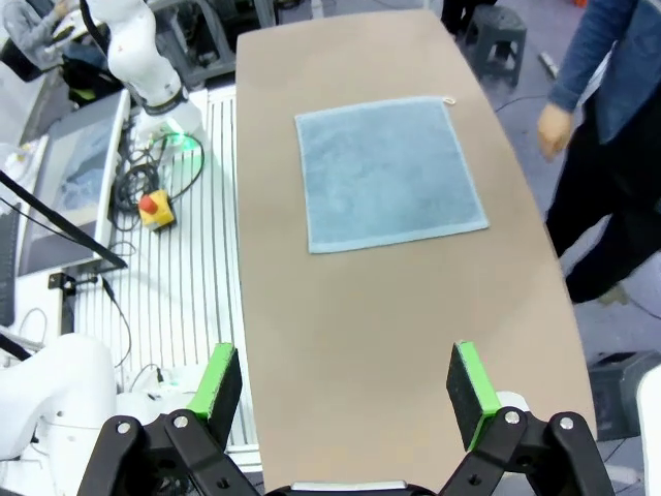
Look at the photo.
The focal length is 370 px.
**Is the surface at (366, 179) nearer to the camera than the surface at (403, 384), or the other way round?**
surface at (403, 384)

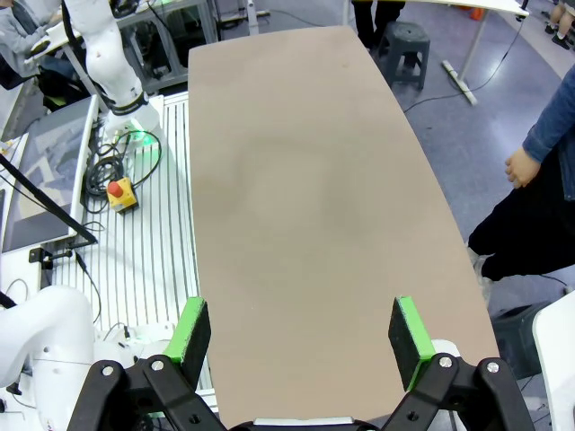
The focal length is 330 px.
**Is the surface at (277, 271) nearer to the camera than the surface at (349, 367), or the other way round?**
surface at (349, 367)

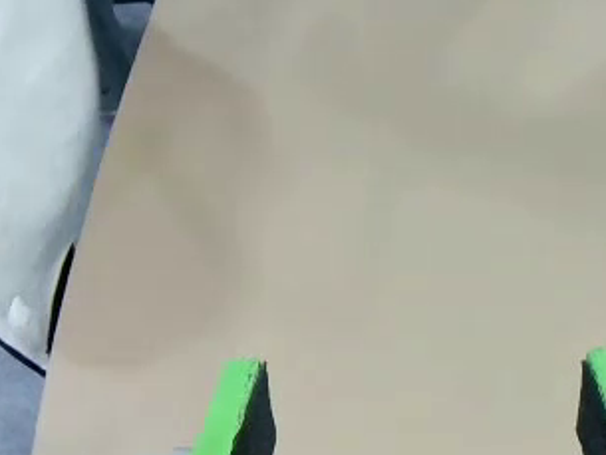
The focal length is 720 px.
**Is the surface at (454, 310) nearer to the camera than the surface at (529, 10), or the other way round?**
surface at (454, 310)

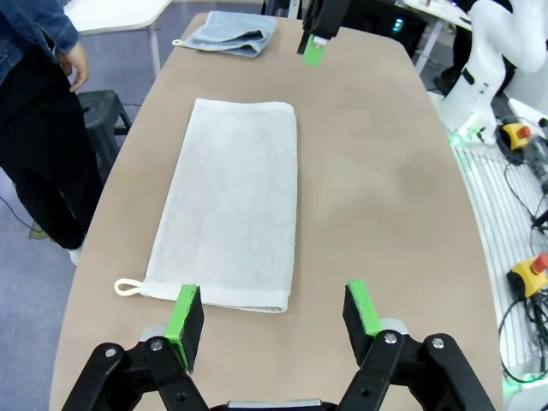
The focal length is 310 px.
**Is the surface at (389, 276) nearer to the camera than the surface at (507, 341), or the other way round?**
surface at (389, 276)

